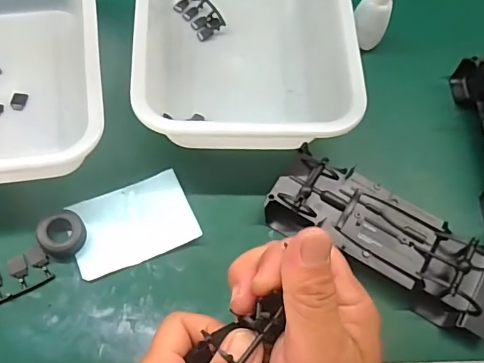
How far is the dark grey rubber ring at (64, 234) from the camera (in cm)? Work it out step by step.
Opposite edges: (35, 234), (86, 234)
Physical size ≈ 4.1 cm
Apparent size = 86 - 35 = 51 px
Focal length ≈ 450 px
Distance from the camera = focal length * physical size / apparent size = 450 * 4.1 / 51 = 36.2 cm
